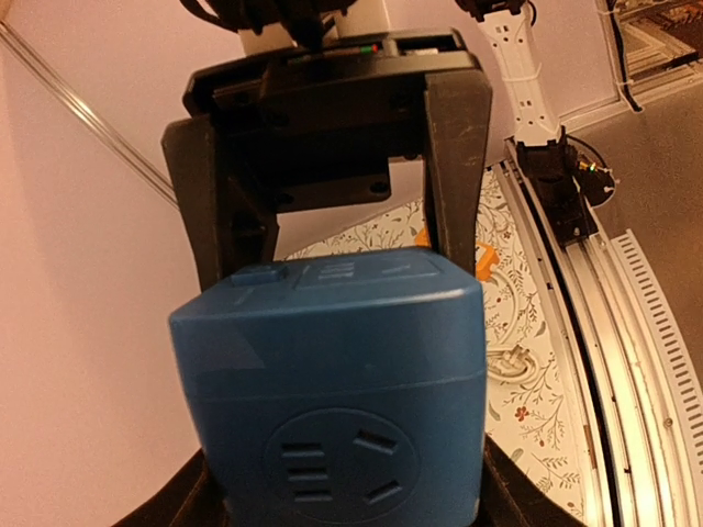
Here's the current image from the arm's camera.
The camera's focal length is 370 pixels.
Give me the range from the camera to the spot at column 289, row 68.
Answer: 4.3 in.
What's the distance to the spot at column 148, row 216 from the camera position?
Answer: The camera is 31.5 in from the spot at column 148, row 216.
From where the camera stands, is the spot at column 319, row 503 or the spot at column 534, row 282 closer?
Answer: The spot at column 319, row 503 is closest.
